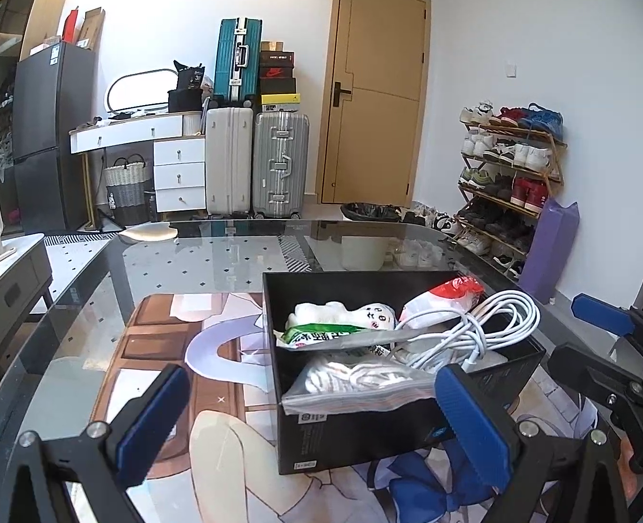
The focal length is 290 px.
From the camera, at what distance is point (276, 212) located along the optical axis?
194.3cm

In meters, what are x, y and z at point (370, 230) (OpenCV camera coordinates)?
(0.104, -0.066, 0.611)

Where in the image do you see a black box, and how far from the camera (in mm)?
(354, 436), 125 mm

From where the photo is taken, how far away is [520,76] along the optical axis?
1.296 meters

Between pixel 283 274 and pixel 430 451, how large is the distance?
0.166 metres

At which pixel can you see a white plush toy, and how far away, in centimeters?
(339, 314), 21.0 centimeters

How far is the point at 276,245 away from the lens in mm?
481

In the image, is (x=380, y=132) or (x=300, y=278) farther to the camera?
(x=380, y=132)

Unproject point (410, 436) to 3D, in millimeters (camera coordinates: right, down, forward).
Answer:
(53, 100, 143)

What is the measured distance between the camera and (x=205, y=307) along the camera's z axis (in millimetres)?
287

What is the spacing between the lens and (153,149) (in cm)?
165.4

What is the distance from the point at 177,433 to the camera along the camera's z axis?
5.97 inches

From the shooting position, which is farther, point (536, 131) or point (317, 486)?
point (536, 131)

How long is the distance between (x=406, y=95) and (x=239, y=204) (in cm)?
177.1

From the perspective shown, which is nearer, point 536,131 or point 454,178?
point 536,131

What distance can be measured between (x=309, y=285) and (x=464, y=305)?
0.113 m

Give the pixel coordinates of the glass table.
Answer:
[220, 255]

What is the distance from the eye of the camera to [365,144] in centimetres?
240.4

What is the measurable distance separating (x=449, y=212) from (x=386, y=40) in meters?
1.622

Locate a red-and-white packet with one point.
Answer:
(444, 298)

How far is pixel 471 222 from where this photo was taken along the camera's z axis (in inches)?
66.20

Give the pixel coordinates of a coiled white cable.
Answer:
[478,331]

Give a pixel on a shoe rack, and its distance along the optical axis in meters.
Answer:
(511,178), 1.452 meters
